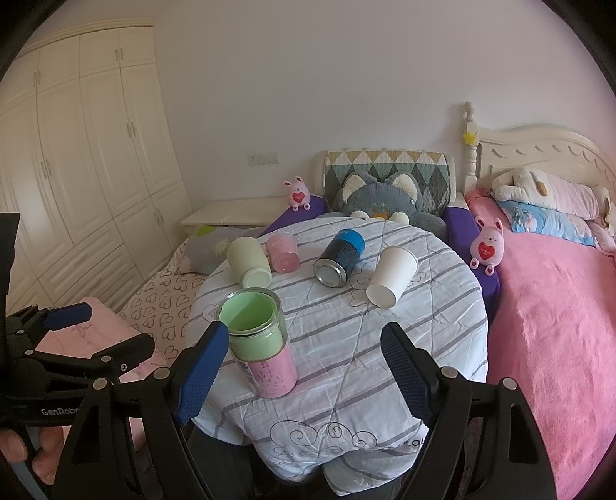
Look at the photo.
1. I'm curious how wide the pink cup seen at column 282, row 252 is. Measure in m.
I'd put it at 0.059 metres.
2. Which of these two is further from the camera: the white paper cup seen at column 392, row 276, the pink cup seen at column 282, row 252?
The pink cup is further.
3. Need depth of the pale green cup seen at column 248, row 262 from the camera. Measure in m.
It's roughly 0.431 metres from the lens.
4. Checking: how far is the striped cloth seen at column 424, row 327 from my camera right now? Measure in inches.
12.2 inches from the camera.
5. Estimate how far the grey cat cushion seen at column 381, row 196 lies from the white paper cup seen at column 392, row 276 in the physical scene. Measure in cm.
Roughly 75.5 centimetres in a straight line.
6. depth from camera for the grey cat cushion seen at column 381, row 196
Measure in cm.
Estimated at 99.4 centimetres.
